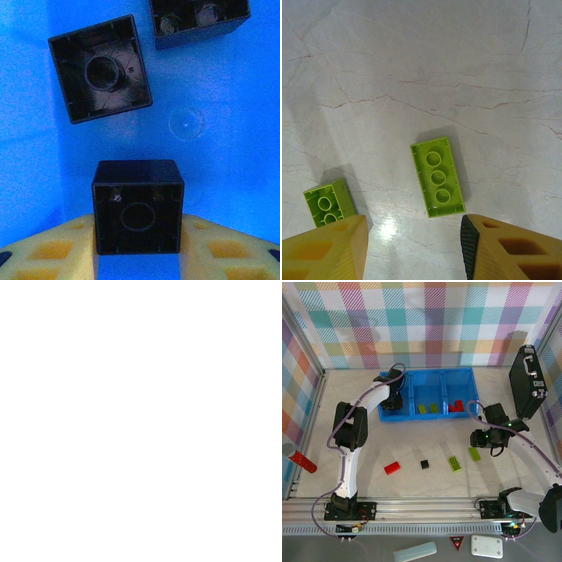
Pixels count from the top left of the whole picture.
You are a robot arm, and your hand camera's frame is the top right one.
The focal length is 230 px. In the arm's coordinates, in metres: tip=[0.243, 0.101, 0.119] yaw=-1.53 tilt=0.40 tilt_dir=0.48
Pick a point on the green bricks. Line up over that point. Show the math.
Green bricks: at (437, 175)
Going straight down, the gripper lands at: (435, 172)
Offset right in the picture ≈ 0.001 m
Offset up in the picture ≈ -0.003 m
Picture right, in the arm's axes = (cos(yaw), sin(yaw)) = (cos(-1.53), sin(-1.53)) = (0.041, -0.999)
Picture up, in the arm's axes = (-sin(yaw), cos(yaw)) = (0.999, 0.041)
Move = offset right × picture right + offset up × picture up = 0.001 × (0.041, -0.999) + (-0.003) × (0.999, 0.041) = (-0.003, -0.001) m
Goal = tip + move = (0.243, 0.101) + (-0.003, -0.001) = (0.240, 0.100) m
Distance to move = √((-0.003)² + (-0.001)²) = 0.003 m
Lined up before the move (within 0.02 m)? 0.003 < 0.02, so yes
